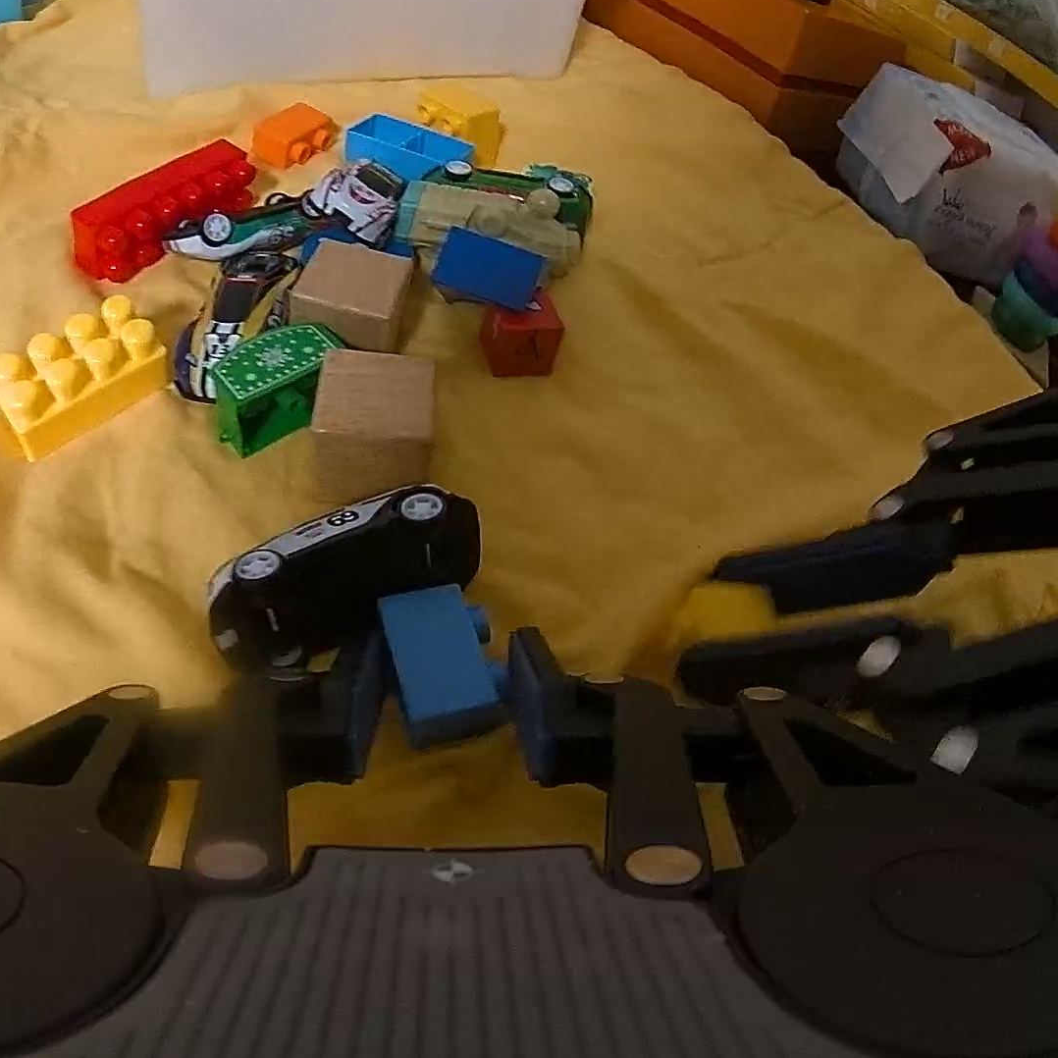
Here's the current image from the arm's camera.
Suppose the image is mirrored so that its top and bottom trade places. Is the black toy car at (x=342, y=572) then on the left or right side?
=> Left.
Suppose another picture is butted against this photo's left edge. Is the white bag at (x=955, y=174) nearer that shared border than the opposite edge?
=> No.
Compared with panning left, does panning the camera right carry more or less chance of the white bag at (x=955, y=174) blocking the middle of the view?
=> More.
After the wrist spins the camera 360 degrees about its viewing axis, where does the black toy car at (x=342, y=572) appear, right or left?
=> Left.
